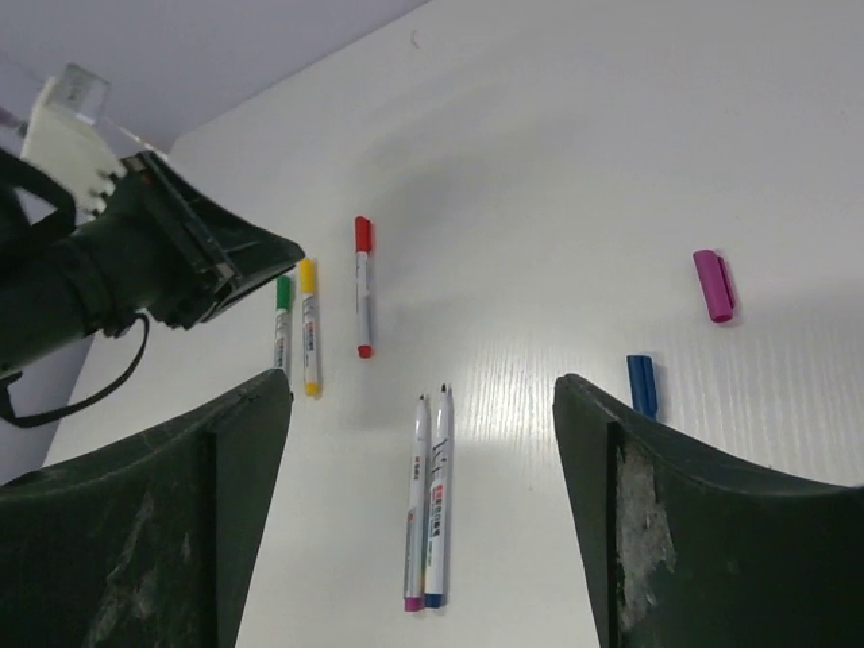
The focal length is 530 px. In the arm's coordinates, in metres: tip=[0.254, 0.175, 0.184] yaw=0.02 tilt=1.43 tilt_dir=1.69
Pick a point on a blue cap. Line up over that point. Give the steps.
Blue cap: pixel (640, 365)
Where the gripper would land: (621, 490)
Offset right in the picture: about 0.024 m
Offset up in the picture: about 0.063 m
Picture right, in the arm's axes = (cos(yaw), sin(yaw)) = (cos(0.02), sin(0.02)) = (1.000, 0.020)
Picture up, in the arm's axes = (-sin(yaw), cos(yaw)) = (-0.020, 1.000)
Move = offset right * picture right + offset up * picture up = 0.024 * (1.000, 0.020) + 0.063 * (-0.020, 1.000) = (0.023, 0.063) m
Target = tip + move = (0.254, 0.175) + (0.023, 0.063) = (0.277, 0.238) m
Length of the move = sqrt(0.023^2 + 0.063^2) = 0.067 m
Lined up to begin with (within 0.02 m)? 0.067 >= 0.02, so no
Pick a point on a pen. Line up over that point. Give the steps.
Pen: pixel (412, 593)
Where the gripper would land: (621, 490)
Offset right in the picture: about -0.127 m
Offset up in the picture: about -0.046 m
Picture right, in the arm's axes = (cos(yaw), sin(yaw)) = (cos(0.02), sin(0.02)) = (1.000, 0.020)
Picture up, in the arm's axes = (-sin(yaw), cos(yaw)) = (-0.020, 1.000)
Move = offset right * picture right + offset up * picture up = -0.127 * (1.000, 0.020) + (-0.046) * (-0.020, 1.000) = (-0.126, -0.049) m
Target = tip + move = (0.254, 0.175) + (-0.126, -0.049) = (0.128, 0.126) m
Length of the move = sqrt((-0.126)^2 + (-0.049)^2) = 0.135 m
Lined up to begin with (within 0.02 m)? 0.135 >= 0.02, so no
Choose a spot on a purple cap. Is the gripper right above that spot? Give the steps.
Purple cap: pixel (712, 273)
Where the gripper would land: (621, 490)
Offset right in the picture: about 0.070 m
Offset up in the picture: about 0.106 m
Picture right, in the arm's axes = (cos(yaw), sin(yaw)) = (cos(0.02), sin(0.02)) = (1.000, 0.020)
Picture up, in the arm's axes = (-sin(yaw), cos(yaw)) = (-0.020, 1.000)
Move = offset right * picture right + offset up * picture up = 0.070 * (1.000, 0.020) + 0.106 * (-0.020, 1.000) = (0.068, 0.107) m
Target = tip + move = (0.254, 0.175) + (0.068, 0.107) = (0.322, 0.282) m
Length of the move = sqrt(0.068^2 + 0.107^2) = 0.127 m
Lined up (within 0.02 m)? 0.127 >= 0.02, so no
